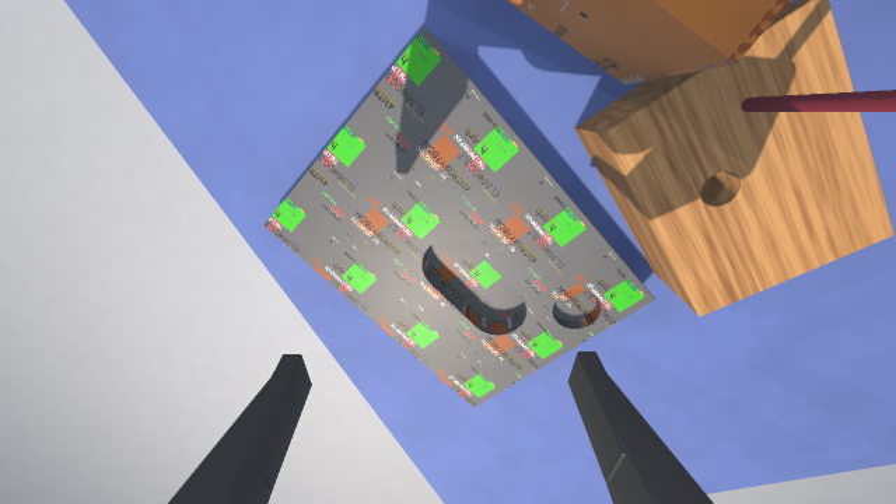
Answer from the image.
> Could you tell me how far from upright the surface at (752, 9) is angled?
About 90°.
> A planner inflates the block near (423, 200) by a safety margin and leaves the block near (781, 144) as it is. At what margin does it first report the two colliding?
About 11 mm.
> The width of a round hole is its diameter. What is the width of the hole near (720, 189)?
About 17 mm.
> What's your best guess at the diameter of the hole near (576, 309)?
About 32 mm.
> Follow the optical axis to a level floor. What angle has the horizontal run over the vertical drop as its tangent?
About 24°.
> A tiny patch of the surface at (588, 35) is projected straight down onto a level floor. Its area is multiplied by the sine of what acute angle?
About 0°.
